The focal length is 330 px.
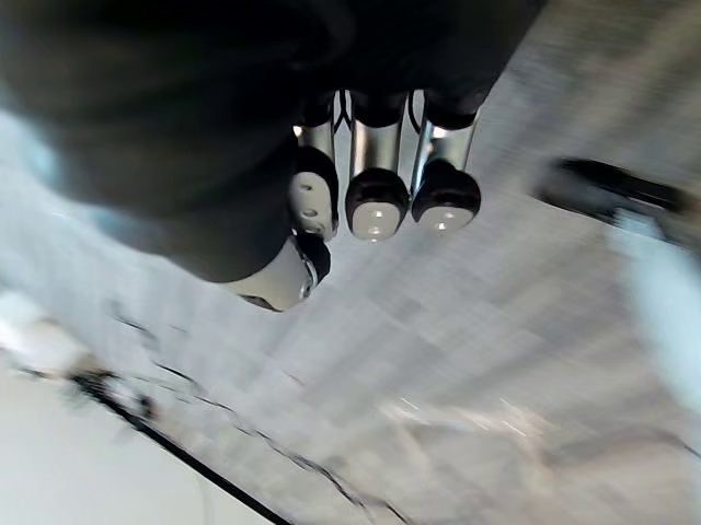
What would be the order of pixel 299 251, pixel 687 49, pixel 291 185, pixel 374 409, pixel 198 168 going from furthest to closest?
pixel 374 409, pixel 687 49, pixel 299 251, pixel 291 185, pixel 198 168

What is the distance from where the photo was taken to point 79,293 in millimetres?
1437

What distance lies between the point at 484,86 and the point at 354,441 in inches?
47.60

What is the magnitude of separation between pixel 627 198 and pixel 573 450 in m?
0.644

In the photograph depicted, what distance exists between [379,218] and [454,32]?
0.069 m

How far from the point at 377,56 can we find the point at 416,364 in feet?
2.418

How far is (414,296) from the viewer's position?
24.61 inches

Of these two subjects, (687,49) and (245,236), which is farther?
(687,49)

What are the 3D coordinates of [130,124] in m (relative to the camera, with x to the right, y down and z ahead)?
(-0.042, -0.030, 0.065)

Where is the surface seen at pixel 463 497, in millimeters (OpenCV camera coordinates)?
(411, 748, 1113)

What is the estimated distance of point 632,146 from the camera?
1.240 ft

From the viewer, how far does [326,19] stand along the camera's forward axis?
70mm

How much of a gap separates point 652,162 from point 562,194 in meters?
0.093

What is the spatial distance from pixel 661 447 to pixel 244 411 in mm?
1267

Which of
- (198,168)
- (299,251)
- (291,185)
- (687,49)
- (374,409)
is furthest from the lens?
(374,409)

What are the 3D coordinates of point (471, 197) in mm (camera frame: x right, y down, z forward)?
(49, -30, 125)

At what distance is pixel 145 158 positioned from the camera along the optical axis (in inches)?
2.92

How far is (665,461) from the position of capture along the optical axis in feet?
2.264

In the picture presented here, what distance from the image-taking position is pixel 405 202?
131mm

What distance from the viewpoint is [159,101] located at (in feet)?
0.210

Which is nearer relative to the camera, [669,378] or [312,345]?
[669,378]

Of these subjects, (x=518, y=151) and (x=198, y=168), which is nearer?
(x=198, y=168)

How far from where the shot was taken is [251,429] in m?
1.439
